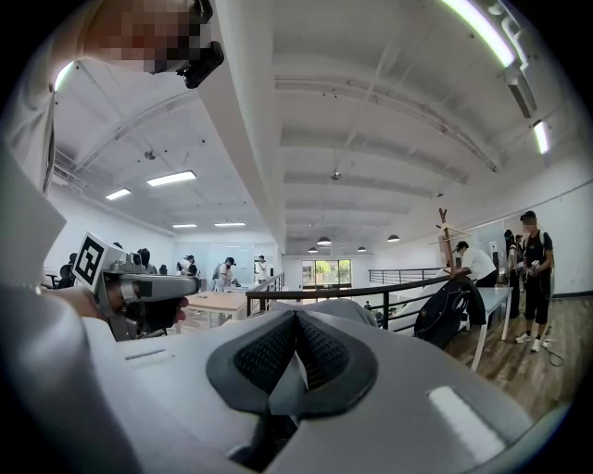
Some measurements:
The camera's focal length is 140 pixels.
What depth does the camera see pixel column 397, row 273 at? Reply in plain English.
=> I'd estimate 5.95 m.
How far do you reckon pixel column 225, row 250 is from pixel column 397, row 273? Reply in plain English.
=> ~8.26 m
How far does the camera sit from pixel column 208, row 252? Reply in plain English.
=> I'd estimate 5.90 m.
What distance separates pixel column 225, row 250 from the camera? Reply in plain English.
=> Roughly 6.06 m from the viewpoint.
